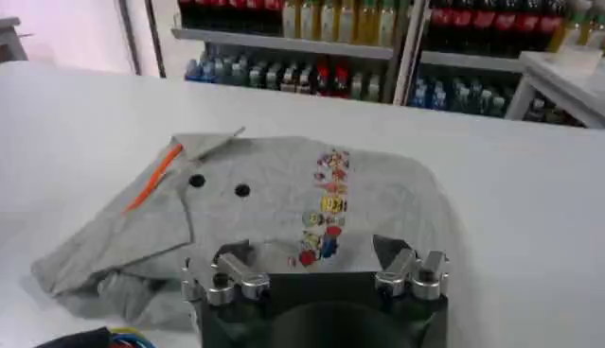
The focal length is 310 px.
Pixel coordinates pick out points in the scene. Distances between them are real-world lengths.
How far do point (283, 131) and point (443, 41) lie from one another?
0.996 metres

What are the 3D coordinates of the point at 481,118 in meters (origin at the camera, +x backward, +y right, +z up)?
(-0.508, 0.293, 0.090)

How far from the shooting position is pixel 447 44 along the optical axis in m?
1.155

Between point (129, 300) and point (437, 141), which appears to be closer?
point (129, 300)

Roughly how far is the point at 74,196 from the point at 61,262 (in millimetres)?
95

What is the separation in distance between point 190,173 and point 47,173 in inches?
6.93

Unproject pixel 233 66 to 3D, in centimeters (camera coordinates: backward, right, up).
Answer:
(-133.0, -29.2, 45.2)

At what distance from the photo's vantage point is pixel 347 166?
316 mm

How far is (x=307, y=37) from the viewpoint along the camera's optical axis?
47.67 inches

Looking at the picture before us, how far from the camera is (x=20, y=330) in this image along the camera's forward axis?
0.654 feet

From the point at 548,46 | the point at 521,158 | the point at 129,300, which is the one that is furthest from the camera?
the point at 548,46

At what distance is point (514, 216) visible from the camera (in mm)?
313

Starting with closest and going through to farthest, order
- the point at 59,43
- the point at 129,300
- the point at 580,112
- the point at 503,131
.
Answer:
1. the point at 129,300
2. the point at 503,131
3. the point at 580,112
4. the point at 59,43

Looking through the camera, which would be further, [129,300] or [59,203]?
[59,203]

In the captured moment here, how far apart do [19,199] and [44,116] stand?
0.200 meters

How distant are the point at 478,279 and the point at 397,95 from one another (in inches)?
39.30

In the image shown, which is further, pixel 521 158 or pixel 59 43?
pixel 59 43

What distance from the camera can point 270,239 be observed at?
24.1cm

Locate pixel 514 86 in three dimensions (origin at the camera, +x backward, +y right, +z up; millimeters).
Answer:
(-1282, 878, 362)

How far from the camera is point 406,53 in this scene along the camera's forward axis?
1052 millimetres

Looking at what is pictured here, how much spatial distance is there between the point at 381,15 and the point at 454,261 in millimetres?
1090

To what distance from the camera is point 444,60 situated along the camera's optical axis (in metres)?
1.136

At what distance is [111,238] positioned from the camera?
23.6cm
